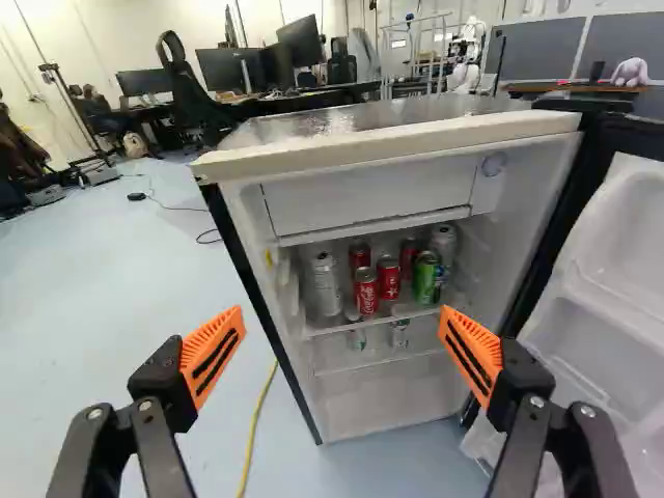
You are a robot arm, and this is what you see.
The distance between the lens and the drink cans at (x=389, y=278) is 57.1 cm.
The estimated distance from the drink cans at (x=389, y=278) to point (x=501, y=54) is 317.1 cm.
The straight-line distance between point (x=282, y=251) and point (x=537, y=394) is 44.0 cm.
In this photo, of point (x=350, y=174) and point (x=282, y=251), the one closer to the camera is point (x=350, y=174).
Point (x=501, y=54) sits 242.3 cm from the camera.
